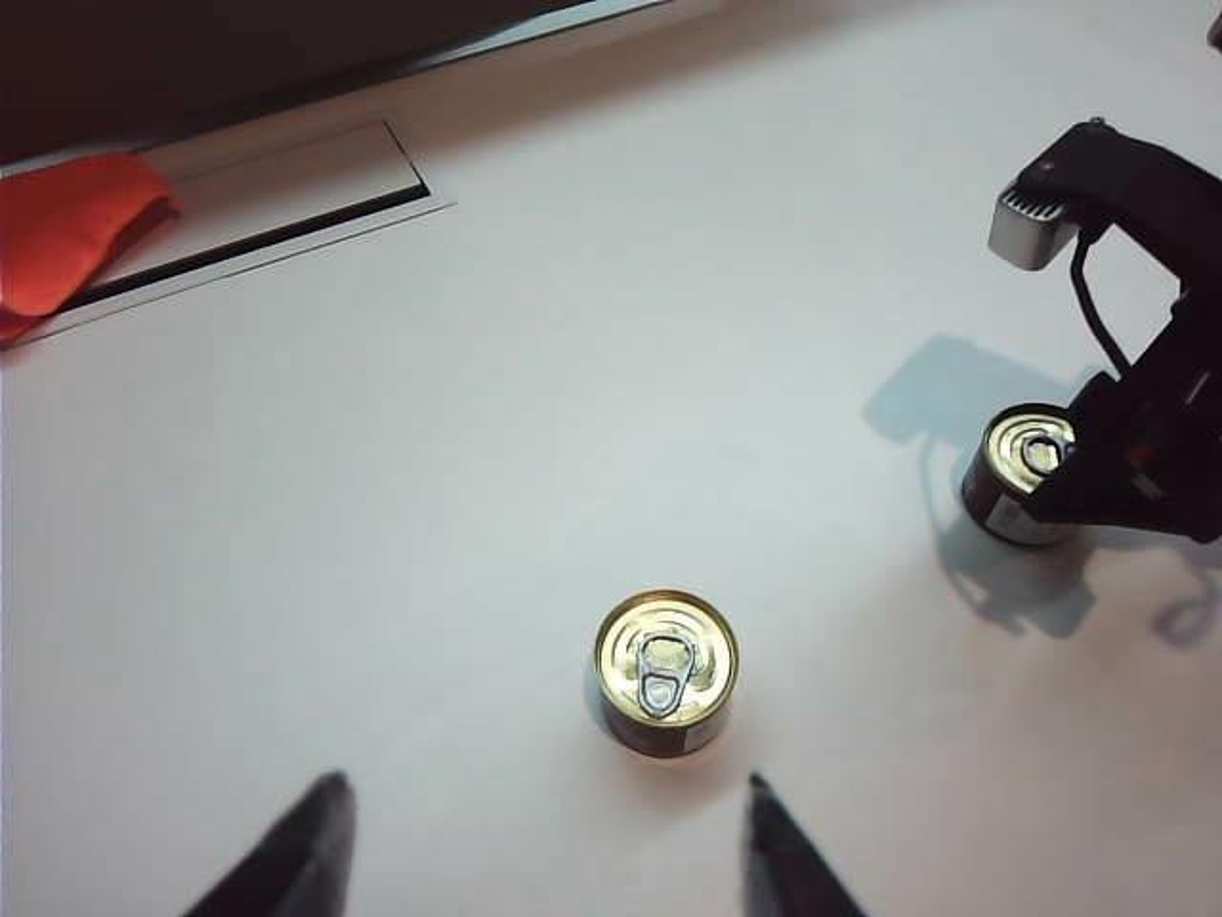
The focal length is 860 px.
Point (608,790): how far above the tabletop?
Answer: It's 0.0cm up.
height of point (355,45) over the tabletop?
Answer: It's 3.7cm up.
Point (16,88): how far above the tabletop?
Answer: It's 6.7cm up.
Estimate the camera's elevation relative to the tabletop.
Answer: It's 33.7cm up.
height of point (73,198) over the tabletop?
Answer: Its height is 2.4cm.
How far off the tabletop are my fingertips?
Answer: The drop is 23.8cm.
